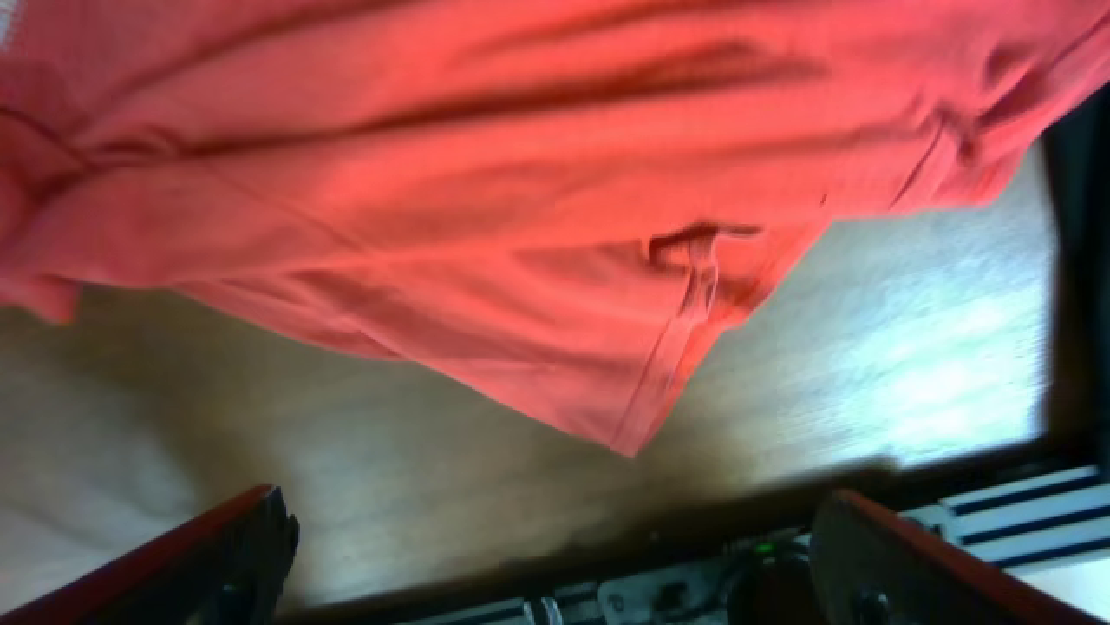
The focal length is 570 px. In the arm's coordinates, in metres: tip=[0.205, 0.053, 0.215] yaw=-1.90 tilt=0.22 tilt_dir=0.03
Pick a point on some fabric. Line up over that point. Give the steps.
Fabric: at (503, 190)
Going straight down, the gripper lands at: (584, 282)
Gap right in the image: about -0.043 m
Gap up in the image: about 0.051 m
Image right, in the arm's axes = (cos(yaw), sin(yaw)) = (cos(-1.90), sin(-1.90)) = (-0.323, -0.946)
Image up, in the arm's axes = (-sin(yaw), cos(yaw)) = (0.946, -0.323)
Move = gap right * image right + gap up * image up = -0.043 * (-0.323, -0.946) + 0.051 * (0.946, -0.323) = (0.062, 0.024) m
New position = tip + move = (0.205, 0.053) + (0.062, 0.024) = (0.267, 0.077) m
Distance to move = sqrt(0.062^2 + 0.024^2) = 0.066 m
Lined up already (within 0.02 m)? 0.066 >= 0.02, so no
